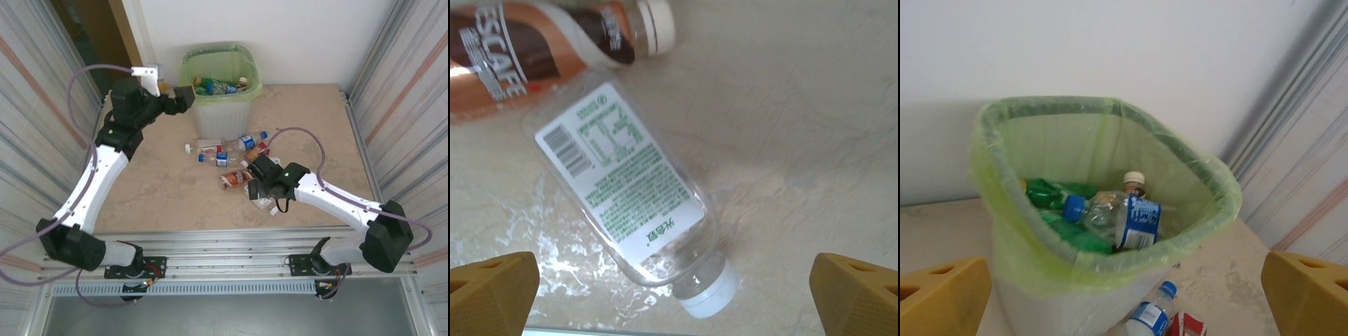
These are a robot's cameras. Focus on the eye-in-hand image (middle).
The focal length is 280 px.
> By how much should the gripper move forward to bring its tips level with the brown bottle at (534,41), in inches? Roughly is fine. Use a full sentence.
Only counting the approach direction, the brown bottle at (534,41) is forward of the fingertip plane by 3 in.
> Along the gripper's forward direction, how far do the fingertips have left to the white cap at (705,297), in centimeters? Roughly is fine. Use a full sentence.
Looking down the gripper's axis, the fingertips are behind the white cap at (705,297) by 4 cm.
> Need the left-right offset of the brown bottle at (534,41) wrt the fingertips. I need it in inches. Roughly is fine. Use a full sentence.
The horizontal offset in the image from the tool tip to the brown bottle at (534,41) is 3 in left.
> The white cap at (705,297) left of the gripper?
No
